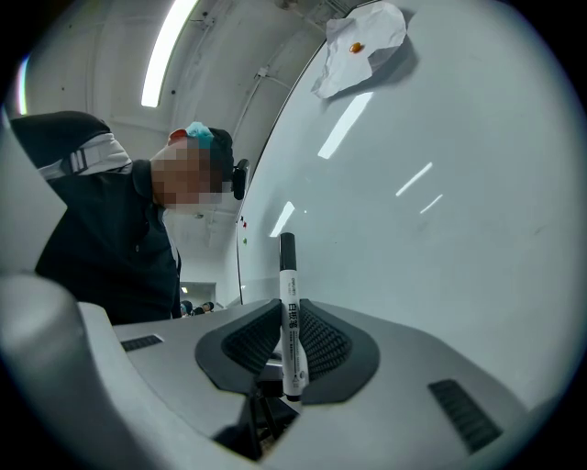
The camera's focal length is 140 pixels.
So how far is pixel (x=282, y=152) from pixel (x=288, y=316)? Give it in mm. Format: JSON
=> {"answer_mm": 403}
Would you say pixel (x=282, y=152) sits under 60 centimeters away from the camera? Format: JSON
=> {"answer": true}
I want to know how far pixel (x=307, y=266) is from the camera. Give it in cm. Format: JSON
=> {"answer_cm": 24.7}
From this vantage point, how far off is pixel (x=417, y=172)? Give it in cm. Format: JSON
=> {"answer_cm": 10.5}
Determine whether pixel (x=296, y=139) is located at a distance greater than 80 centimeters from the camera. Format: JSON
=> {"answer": false}
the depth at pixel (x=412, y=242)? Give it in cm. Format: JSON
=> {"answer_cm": 11.1}
